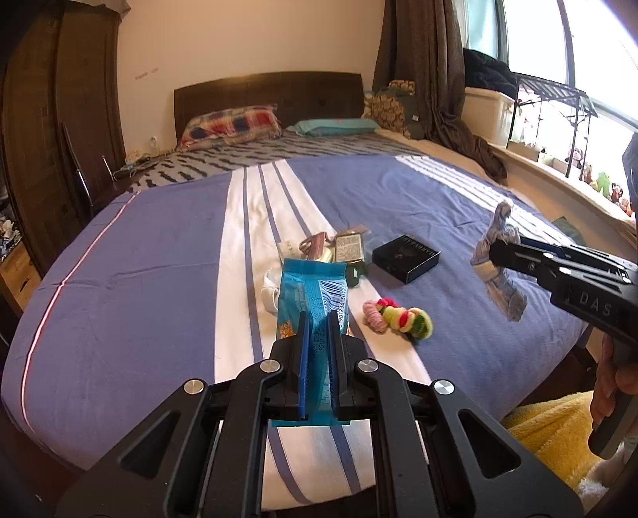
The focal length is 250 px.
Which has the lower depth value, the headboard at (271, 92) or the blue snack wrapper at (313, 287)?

the blue snack wrapper

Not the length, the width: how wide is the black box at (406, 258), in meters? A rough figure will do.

approx. 0.08 meters

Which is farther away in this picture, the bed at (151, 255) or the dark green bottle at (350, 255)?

the bed

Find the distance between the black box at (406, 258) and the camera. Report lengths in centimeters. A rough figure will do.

approx. 32 centimeters

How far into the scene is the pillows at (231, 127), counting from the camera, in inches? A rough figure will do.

approx. 50 inches

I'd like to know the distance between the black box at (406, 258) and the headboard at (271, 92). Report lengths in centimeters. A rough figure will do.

approx. 176 centimeters

